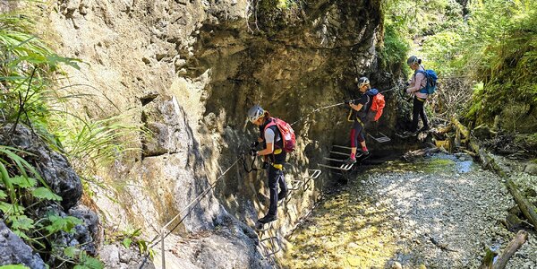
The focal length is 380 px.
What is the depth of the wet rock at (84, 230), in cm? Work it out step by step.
Edges: (79, 204), (94, 254)
Physical span ~ 40.3 cm
Span in pixels = sqrt((94 - 79)**2 + (254 - 204)**2) = 52 px
Depth = focal length * physical span / span in pixels = 380 * 40.3 / 52 = 294.5 cm
